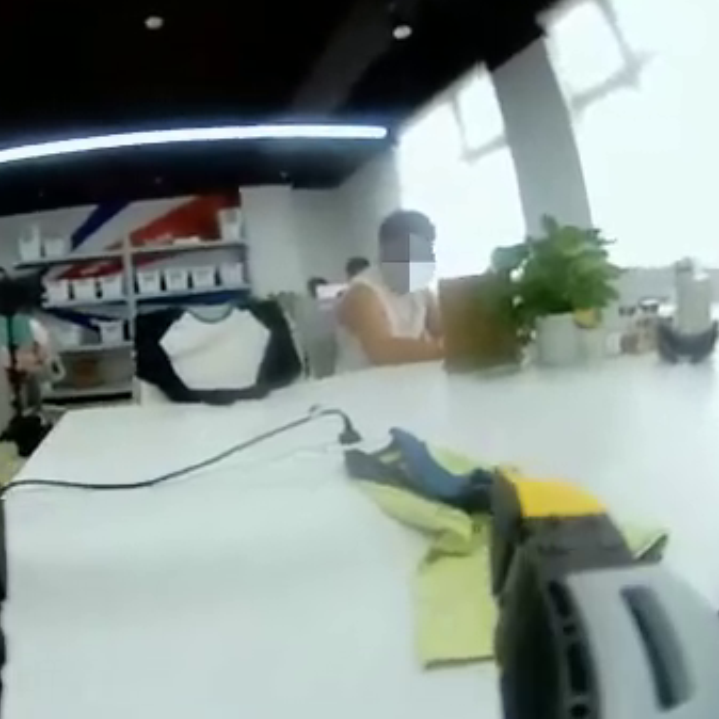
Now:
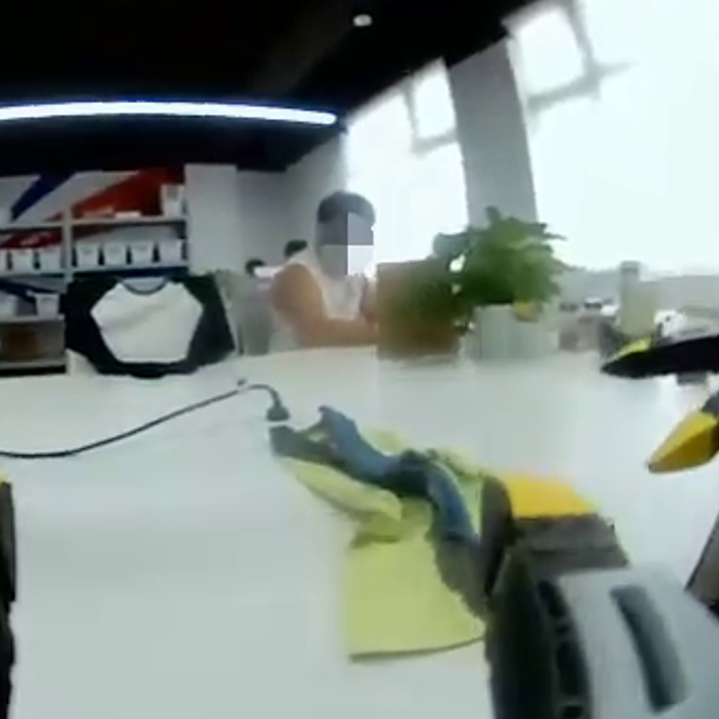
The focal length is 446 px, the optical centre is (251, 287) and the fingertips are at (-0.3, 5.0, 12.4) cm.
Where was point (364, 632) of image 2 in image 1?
[433, 642]
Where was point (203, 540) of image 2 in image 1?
[283, 564]
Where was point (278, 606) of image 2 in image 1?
[355, 622]
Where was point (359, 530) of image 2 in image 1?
[431, 547]
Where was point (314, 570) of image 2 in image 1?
[387, 587]
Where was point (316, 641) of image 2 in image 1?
[386, 653]
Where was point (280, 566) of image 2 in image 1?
[357, 585]
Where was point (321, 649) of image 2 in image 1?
[389, 660]
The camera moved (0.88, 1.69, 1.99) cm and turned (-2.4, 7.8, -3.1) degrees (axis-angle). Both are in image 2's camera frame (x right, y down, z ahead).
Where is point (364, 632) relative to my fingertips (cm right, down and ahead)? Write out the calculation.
Match in image 1: (433, 642)
Lens distortion: too large to triangulate
Depth by eye ≈ 20.4 cm
Right of the camera ≈ 6.8 cm
Down from the camera ≈ 20.8 cm
From the fingertips = (right, down, depth) - fingertips = (6.8, 20.8, 20.4) - (-0.3, 5.0, 12.4) = (7.1, 15.8, 8.0) cm
Between the fingers? no
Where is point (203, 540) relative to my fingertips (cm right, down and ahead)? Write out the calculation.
Match in image 1: (283, 564)
Lens distortion: too large to triangulate
Depth by eye ≈ 33.4 cm
Right of the camera ≈ -4.1 cm
Down from the camera ≈ 21.5 cm
From the fingertips = (right, down, depth) - fingertips = (-4.1, 21.5, 33.4) - (-0.3, 5.0, 12.4) = (-3.8, 16.5, 21.0) cm
Between the fingers? no
